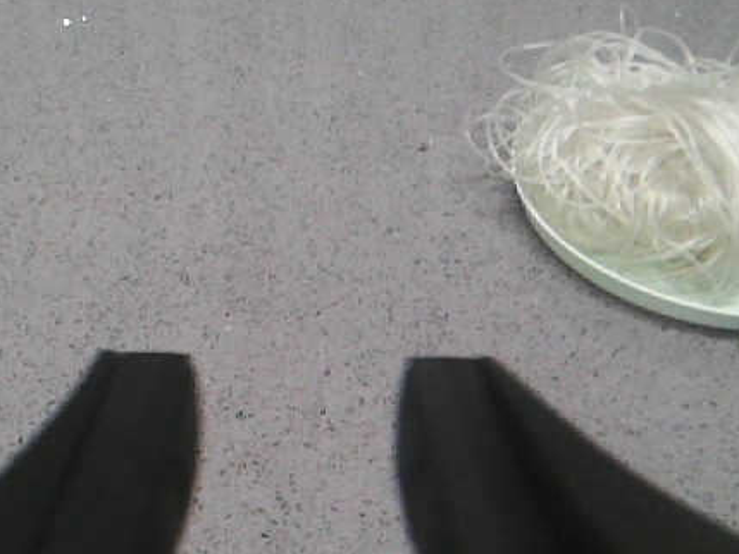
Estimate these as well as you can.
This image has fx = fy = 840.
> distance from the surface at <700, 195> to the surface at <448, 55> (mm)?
230 millimeters
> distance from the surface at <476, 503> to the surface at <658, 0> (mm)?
583 millimeters
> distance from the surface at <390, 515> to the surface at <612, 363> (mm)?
120 millimeters
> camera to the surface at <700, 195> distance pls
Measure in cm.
35.6 centimeters
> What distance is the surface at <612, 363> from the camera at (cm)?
37.1 centimeters
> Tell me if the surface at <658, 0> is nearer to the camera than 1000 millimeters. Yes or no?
yes
